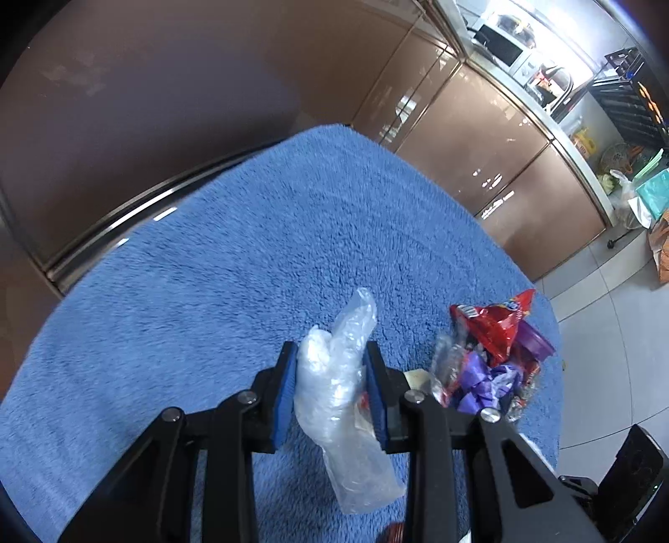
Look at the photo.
The z-distance from the camera to the surface at (x=490, y=187) is 865 mm.
Relative to the camera, the surface at (x=380, y=147) sits at a depth of 345 mm.
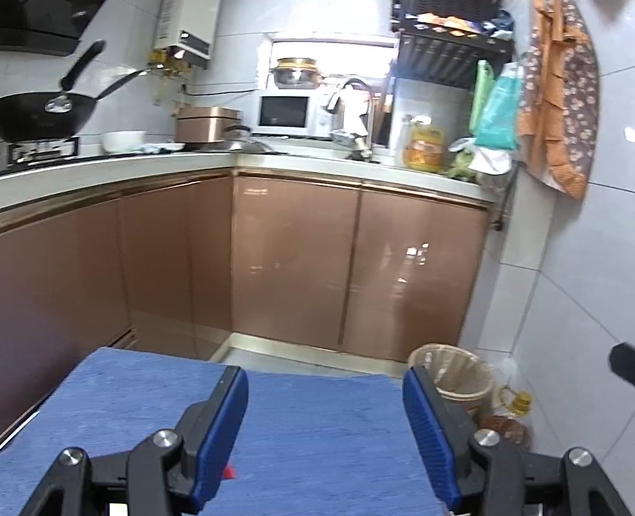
The z-distance from the camera to the surface at (x=397, y=296) is 1201 mm.
Relative to the camera, the surface at (x=581, y=277) sits at a depth of 656 mm.
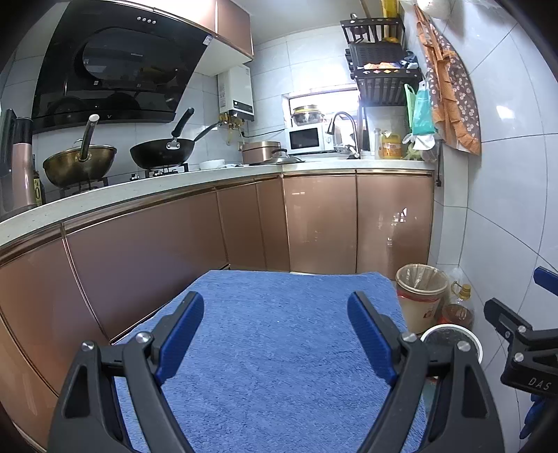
The z-distance from the camera to the surface at (x=182, y=151) is 827 mm.
Relative to the camera, the surface at (x=387, y=376) sits at a depth of 61 mm.
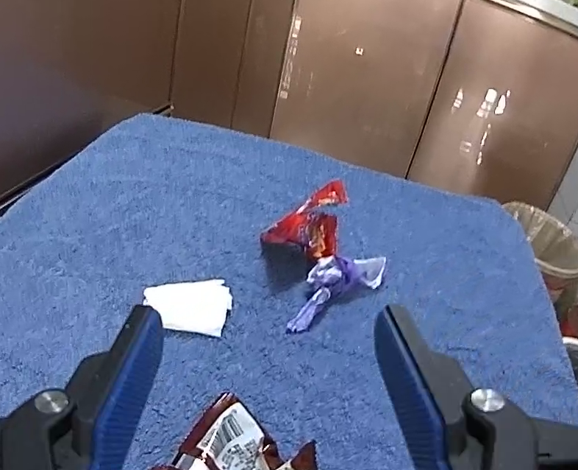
The z-distance from the camera to the surface at (x=498, y=377) is 361 mm.
Relative to the camera, the surface at (x=562, y=125) sits at a depth of 1082 mm.
